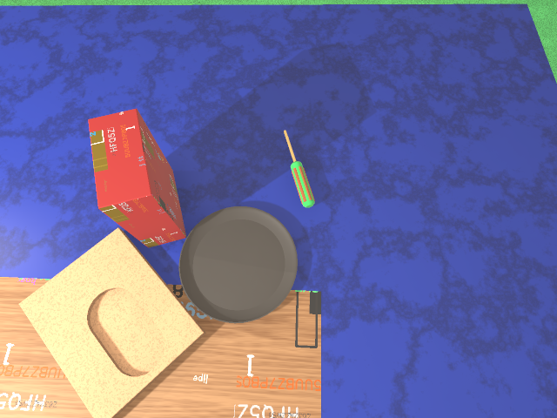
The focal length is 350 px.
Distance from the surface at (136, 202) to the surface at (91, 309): 16 centimeters
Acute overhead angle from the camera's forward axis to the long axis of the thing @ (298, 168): 17°
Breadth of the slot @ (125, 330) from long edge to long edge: 5 centimeters
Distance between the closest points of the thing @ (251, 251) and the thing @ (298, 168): 4 centimeters
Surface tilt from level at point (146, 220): 90°
